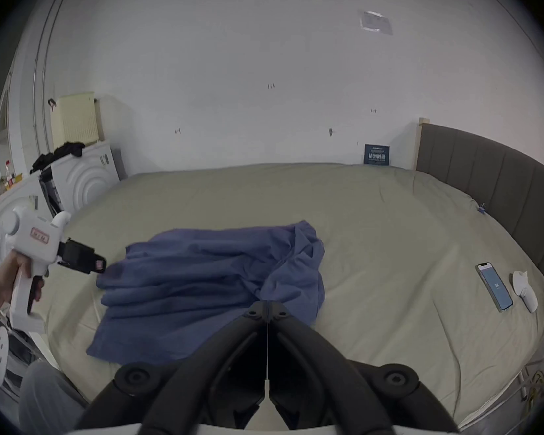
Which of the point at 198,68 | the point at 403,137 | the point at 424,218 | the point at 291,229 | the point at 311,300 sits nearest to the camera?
the point at 311,300

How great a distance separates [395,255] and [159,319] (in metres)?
0.464

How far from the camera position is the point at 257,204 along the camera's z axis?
574 millimetres

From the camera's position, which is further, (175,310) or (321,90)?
(321,90)

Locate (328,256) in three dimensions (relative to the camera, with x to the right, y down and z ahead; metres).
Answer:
(0.113, 0.078, 0.358)

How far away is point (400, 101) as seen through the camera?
82.9cm

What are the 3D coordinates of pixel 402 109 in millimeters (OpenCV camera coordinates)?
(816, -678, 854)

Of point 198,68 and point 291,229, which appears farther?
point 198,68

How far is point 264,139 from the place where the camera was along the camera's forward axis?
1064 millimetres

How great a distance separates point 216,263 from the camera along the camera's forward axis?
0.989ft

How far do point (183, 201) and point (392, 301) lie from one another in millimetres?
678

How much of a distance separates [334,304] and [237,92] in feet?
3.748

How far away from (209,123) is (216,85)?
243 mm

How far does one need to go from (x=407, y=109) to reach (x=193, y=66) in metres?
1.364

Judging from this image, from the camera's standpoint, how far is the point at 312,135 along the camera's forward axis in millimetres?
1025

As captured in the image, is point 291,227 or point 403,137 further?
point 403,137

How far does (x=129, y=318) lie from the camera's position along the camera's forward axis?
0.226 m

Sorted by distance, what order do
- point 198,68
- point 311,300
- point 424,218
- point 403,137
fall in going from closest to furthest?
1. point 311,300
2. point 424,218
3. point 198,68
4. point 403,137

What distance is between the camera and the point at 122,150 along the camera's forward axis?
114.7cm

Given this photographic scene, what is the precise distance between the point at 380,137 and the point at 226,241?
113.0cm

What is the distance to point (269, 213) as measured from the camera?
0.518m

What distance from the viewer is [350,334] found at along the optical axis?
0.215 meters

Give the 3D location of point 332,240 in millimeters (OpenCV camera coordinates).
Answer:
(135, 50, 400)
